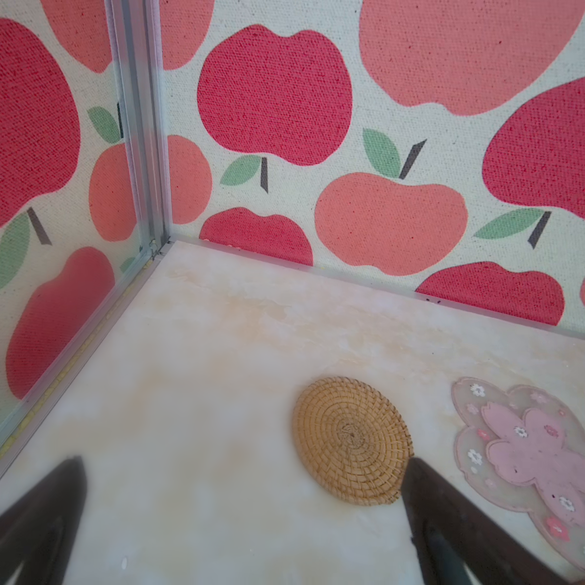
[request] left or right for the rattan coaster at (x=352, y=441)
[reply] right
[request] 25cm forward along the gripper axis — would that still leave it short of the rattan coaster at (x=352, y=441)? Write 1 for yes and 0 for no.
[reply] 0
